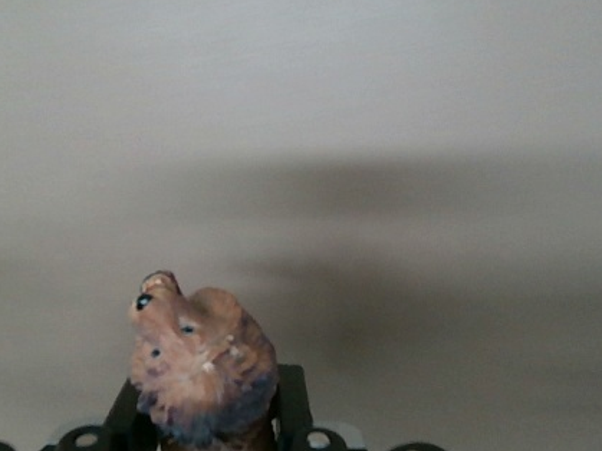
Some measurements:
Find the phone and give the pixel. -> I can't spot any phone.
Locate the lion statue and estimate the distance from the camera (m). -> (206, 374), 0.12 metres
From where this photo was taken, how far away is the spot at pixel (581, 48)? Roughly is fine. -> Approximately 0.26 metres.
